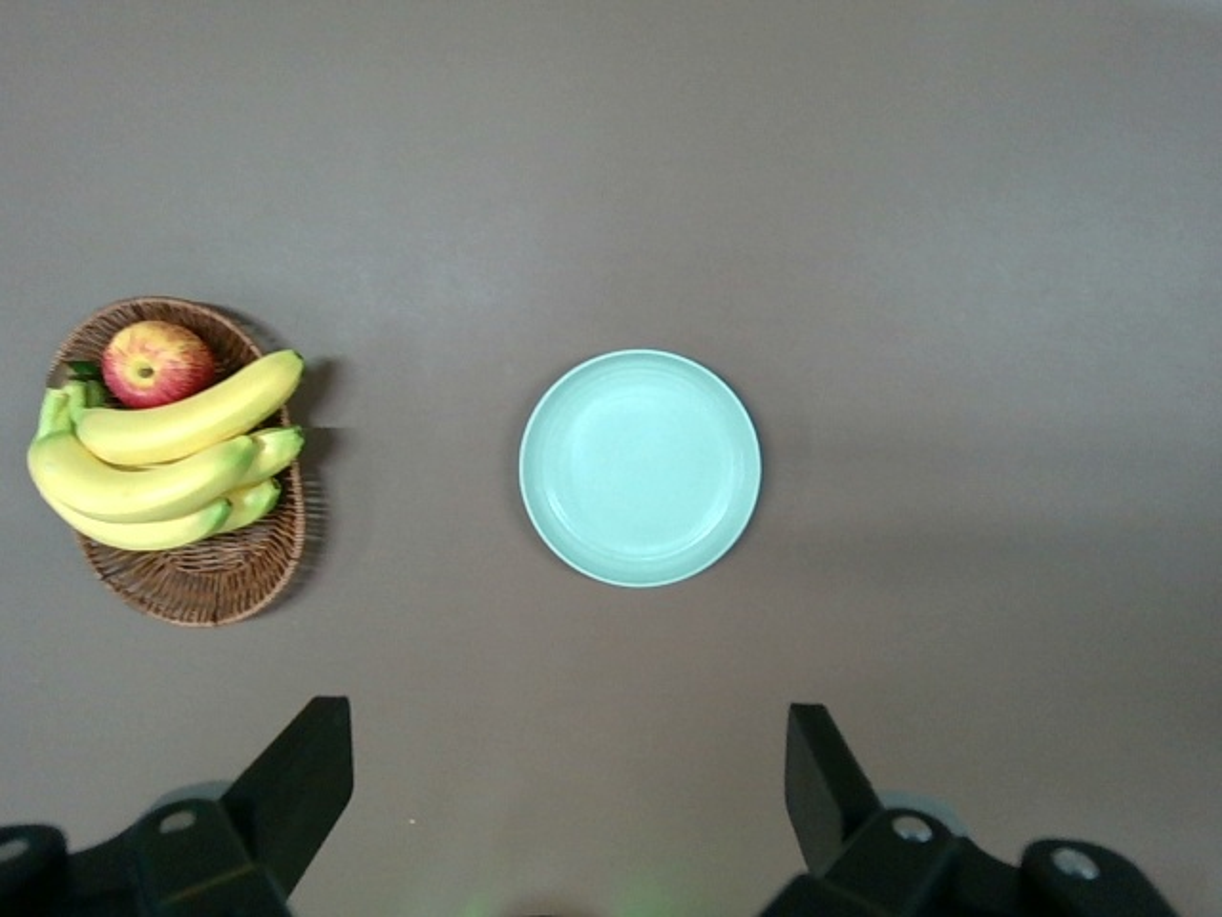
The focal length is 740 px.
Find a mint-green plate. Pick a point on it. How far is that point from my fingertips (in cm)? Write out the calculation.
Where the fingertips would meet: pixel (570, 746), depth ~ 16.4 cm
Mint-green plate: pixel (638, 472), depth ~ 63.3 cm
Ahead = object depth - fingertip depth = 63.3 - 16.4 = 46.9 cm
Right of the fingertips ~ 2.9 cm
Down from the fingertips ~ -5.7 cm
Total distance = sqrt(ahead**2 + right**2 + down**2) = sqrt(46.9**2 + 2.9**2 + (-5.7)**2) = 47.3 cm
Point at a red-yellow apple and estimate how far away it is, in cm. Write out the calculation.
Position in the image: (155, 363)
Opposite edges: (145, 321), (168, 402)
Apparent size = sqrt((168 - 145)**2 + (402 - 321)**2) = 84 px
Physical size ~ 6.4 cm
Distance = focal length * physical size / apparent size = 740 * 6.4 / 84 = 56.4 cm
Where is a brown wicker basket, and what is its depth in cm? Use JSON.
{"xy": [214, 581], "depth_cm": 65.2}
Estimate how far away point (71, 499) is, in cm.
54.9
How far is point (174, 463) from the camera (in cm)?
56.0
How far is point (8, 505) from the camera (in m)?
0.656
